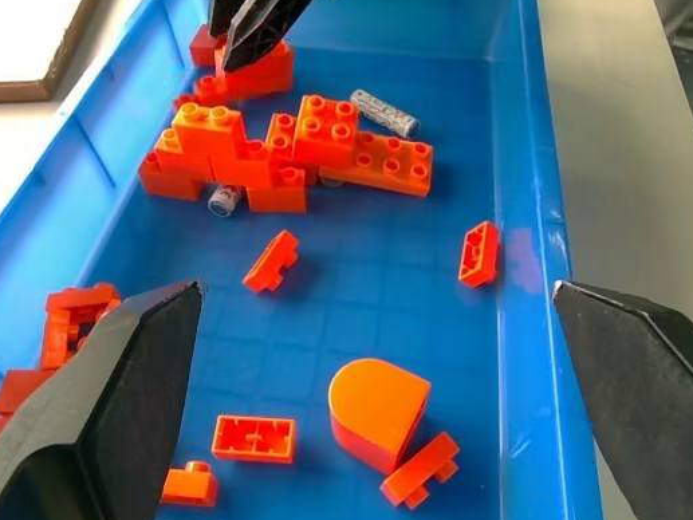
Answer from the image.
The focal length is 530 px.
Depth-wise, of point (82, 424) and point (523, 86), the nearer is point (82, 424).
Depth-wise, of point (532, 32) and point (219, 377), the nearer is point (219, 377).
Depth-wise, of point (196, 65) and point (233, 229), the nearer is point (233, 229).
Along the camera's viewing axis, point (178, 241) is 10.8 inches out.
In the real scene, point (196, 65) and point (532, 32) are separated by 8.4 inches, point to point.
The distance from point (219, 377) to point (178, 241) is 3.2 inches.
